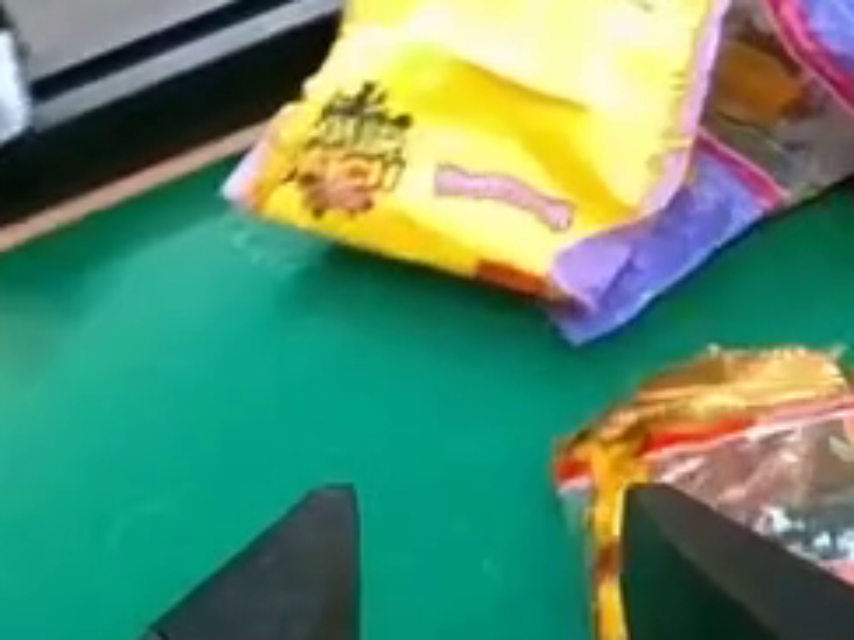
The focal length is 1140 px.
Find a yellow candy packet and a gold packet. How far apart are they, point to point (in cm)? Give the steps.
Yellow candy packet: at (477, 145), depth ≈ 19.1 cm
Gold packet: at (838, 452), depth ≈ 16.4 cm
Offset in the image plane ≈ 7.0 cm
Depth offset = 19.1 - 16.4 = 2.7 cm
Distance = √(offset in the image plane² + depth offset²) = √(7.0² + 2.7²) = 7.5 cm
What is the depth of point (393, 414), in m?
0.19
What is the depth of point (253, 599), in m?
0.08
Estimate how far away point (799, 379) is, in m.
0.17
